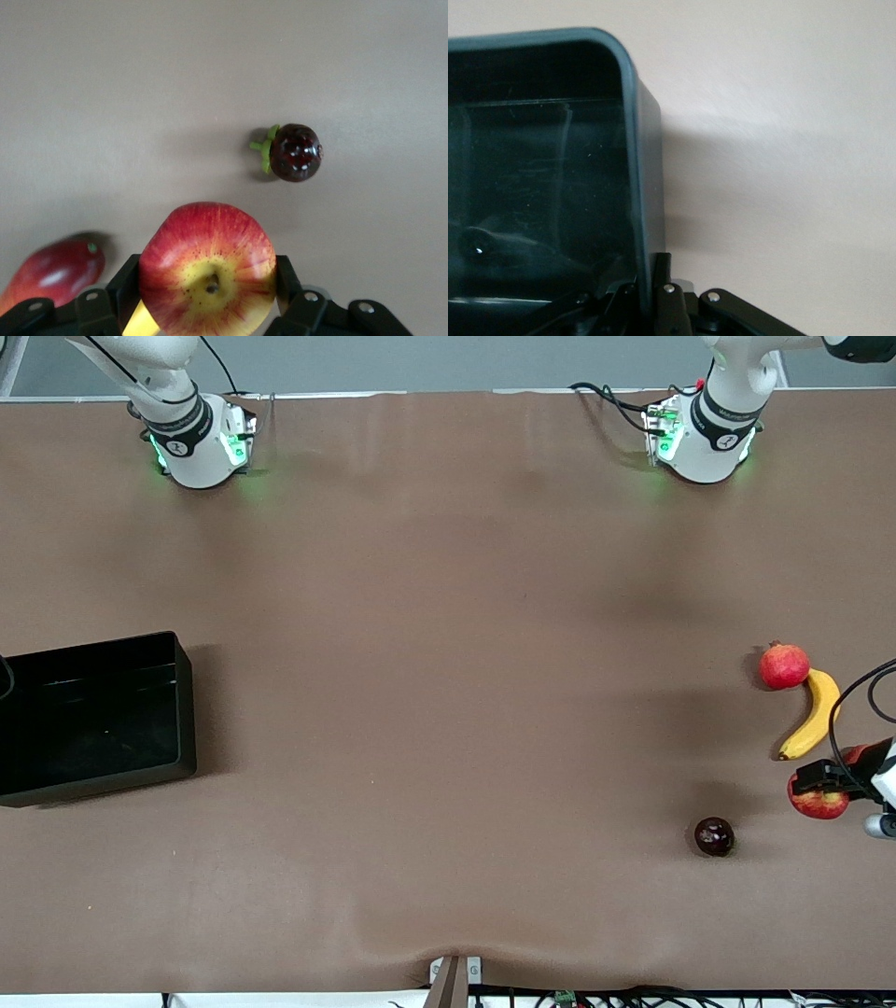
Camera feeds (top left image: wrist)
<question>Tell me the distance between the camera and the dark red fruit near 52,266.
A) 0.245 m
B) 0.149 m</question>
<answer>A</answer>
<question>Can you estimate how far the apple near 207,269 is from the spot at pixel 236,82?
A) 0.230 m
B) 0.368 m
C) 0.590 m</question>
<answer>A</answer>
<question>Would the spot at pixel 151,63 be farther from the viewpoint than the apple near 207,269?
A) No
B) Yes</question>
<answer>B</answer>
